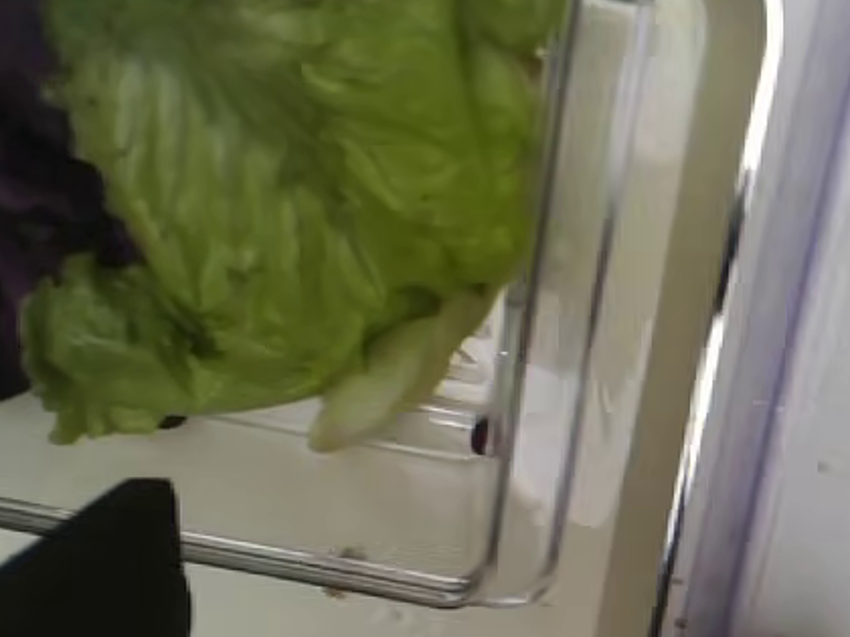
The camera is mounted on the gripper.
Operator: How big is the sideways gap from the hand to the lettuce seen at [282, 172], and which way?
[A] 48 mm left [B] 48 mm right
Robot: [A] 48 mm left
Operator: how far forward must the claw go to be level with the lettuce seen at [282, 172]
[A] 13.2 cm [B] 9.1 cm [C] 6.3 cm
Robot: [B] 9.1 cm
